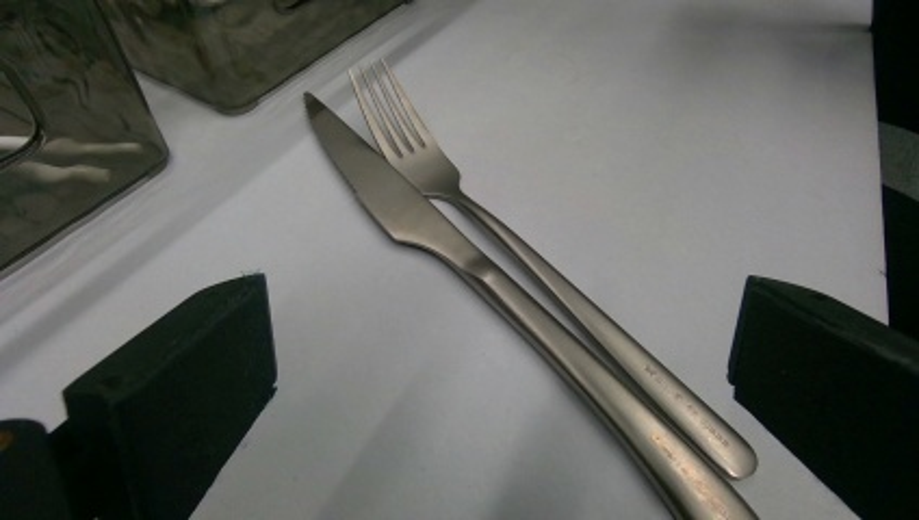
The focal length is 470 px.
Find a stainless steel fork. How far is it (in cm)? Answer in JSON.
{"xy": [406, 144], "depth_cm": 20.3}
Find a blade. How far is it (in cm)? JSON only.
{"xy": [406, 215], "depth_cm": 17.5}
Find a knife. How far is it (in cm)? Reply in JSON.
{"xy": [701, 495], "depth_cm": 12.4}
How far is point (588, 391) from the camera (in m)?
0.139
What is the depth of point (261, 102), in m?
0.212
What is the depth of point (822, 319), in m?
0.069
